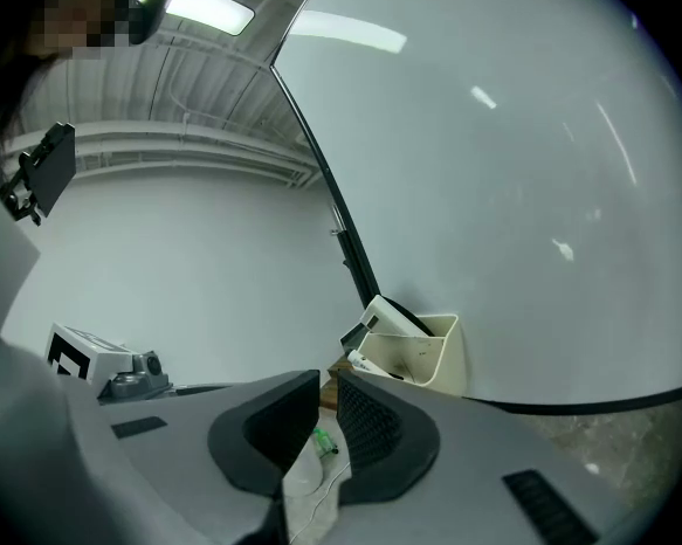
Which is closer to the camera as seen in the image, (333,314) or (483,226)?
(483,226)

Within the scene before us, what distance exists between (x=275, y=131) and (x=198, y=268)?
168.7cm

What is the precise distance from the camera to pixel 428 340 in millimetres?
181

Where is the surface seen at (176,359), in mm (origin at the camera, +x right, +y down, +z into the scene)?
(-1068, 561, 800)

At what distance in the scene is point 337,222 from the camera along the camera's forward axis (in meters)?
2.85

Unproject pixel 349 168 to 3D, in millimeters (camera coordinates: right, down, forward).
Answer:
(15, -165, 261)

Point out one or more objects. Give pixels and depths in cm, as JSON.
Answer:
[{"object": "cream plastic holder box", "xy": [425, 359], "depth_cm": 18.5}]

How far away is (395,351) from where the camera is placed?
21.8 centimetres

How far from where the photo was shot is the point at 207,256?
119.7 centimetres

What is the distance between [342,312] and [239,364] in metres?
1.36

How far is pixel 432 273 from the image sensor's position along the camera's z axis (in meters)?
0.21

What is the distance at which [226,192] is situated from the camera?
1.49 meters

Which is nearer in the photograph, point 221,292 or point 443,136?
point 443,136

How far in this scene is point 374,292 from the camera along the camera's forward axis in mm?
290

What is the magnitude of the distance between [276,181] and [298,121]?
6.873 feet

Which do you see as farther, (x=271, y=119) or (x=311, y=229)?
(x=311, y=229)

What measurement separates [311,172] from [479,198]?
2470mm

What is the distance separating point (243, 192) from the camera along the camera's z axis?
165.0 cm
